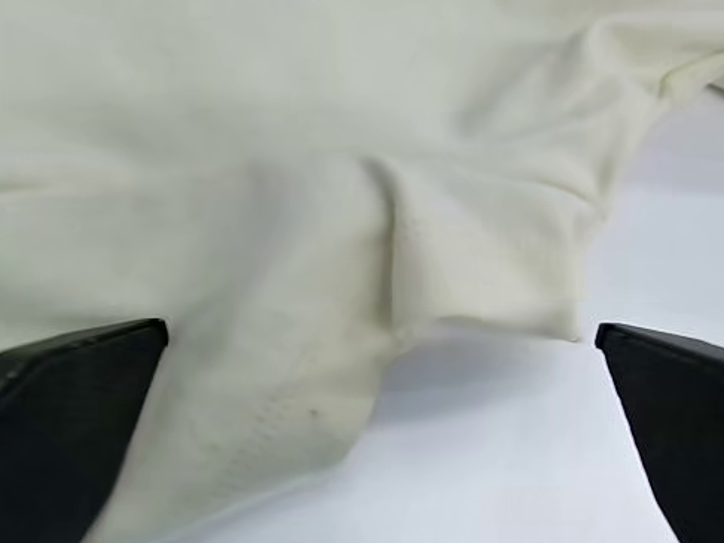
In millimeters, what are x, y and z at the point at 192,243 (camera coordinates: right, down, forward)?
(-37, -6, 103)

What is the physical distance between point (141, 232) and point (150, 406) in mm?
39

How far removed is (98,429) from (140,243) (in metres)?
0.04

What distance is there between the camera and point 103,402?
0.260 ft

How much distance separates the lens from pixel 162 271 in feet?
0.33

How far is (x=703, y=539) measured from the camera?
6.4cm

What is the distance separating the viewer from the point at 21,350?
71mm

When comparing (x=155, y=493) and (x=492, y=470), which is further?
(x=492, y=470)

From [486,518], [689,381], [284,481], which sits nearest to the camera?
[689,381]

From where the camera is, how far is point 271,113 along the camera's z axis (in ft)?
0.38

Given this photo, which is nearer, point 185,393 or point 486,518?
point 185,393

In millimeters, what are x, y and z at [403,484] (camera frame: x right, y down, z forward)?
(11, 56, 115)

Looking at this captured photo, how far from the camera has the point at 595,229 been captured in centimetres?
11.7

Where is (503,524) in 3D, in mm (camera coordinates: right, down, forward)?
(39, 69, 118)

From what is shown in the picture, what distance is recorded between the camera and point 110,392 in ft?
0.26

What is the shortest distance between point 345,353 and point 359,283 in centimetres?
1.5

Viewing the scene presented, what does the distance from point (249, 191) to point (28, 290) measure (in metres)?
0.05

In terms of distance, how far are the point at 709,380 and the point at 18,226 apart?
0.13 m

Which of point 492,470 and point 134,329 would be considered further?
point 492,470

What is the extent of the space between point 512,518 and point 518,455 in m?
0.02

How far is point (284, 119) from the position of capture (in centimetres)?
11.7

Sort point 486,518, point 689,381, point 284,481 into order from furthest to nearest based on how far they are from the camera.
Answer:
point 486,518
point 284,481
point 689,381

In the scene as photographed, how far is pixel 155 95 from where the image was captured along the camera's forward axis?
0.380 feet
